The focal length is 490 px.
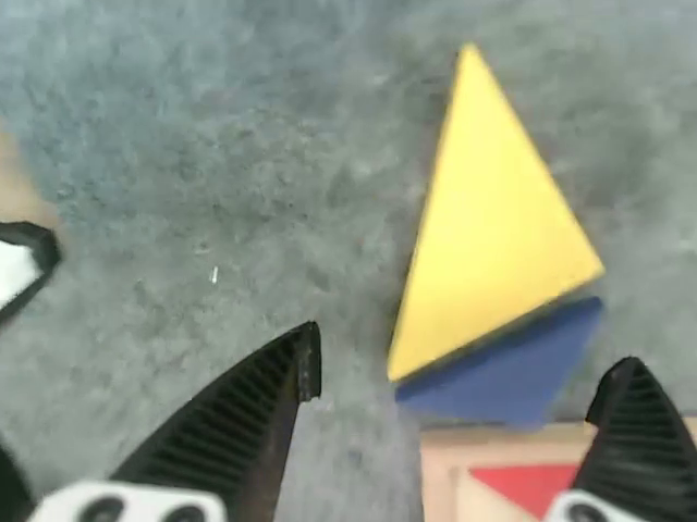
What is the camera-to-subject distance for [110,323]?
0.153 metres

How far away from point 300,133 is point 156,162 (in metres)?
0.039

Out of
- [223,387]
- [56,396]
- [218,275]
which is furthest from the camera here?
[56,396]

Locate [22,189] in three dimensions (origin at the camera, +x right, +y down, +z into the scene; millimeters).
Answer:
(-94, -20, 137)

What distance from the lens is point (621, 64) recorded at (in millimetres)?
118

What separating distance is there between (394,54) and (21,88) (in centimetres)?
9.1

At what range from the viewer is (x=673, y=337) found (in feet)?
0.500

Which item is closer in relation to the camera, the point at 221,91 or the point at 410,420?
the point at 221,91

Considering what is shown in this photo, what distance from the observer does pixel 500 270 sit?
135 mm

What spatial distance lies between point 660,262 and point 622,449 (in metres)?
0.076

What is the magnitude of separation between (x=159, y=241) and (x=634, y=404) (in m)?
0.124

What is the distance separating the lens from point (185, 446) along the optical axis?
8.4cm

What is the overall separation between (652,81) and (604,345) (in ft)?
0.256

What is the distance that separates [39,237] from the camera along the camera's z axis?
0.139 meters

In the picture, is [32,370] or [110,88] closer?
[110,88]

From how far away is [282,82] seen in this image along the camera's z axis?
12.0cm

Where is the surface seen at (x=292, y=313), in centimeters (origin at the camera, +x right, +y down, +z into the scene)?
(-2.0, 1.6, 15.1)

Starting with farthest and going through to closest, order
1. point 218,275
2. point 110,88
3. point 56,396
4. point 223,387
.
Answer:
point 56,396, point 218,275, point 110,88, point 223,387

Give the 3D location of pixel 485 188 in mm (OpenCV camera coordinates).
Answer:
(32, -19, 125)

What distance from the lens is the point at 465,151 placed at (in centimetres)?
12.1

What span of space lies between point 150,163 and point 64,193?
2.6cm

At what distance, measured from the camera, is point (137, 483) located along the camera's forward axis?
75 millimetres

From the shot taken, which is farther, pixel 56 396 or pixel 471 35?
pixel 56 396
